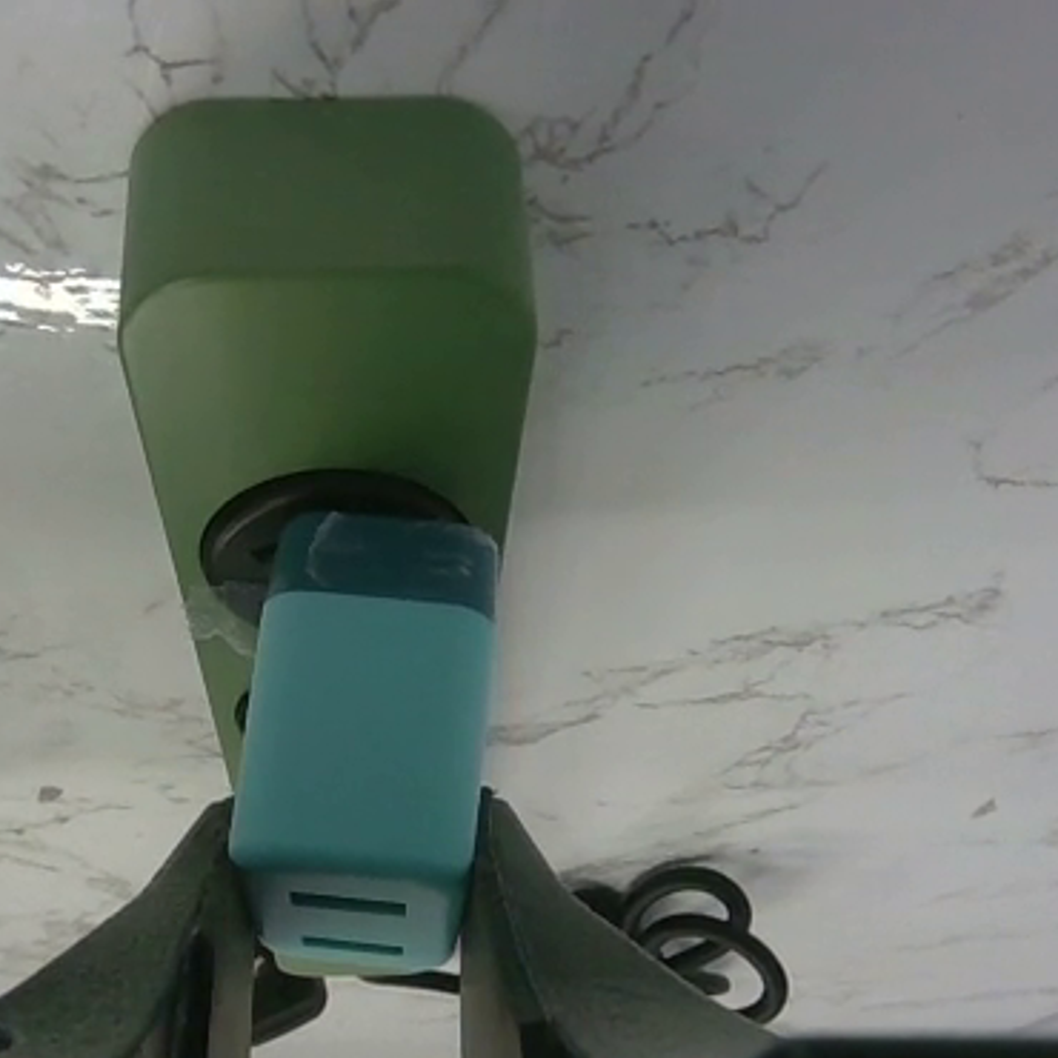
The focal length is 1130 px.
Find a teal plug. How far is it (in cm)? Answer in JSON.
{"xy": [356, 804], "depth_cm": 11.7}
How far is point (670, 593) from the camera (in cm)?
21.2
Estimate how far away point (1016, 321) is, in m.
0.155
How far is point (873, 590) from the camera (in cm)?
21.2
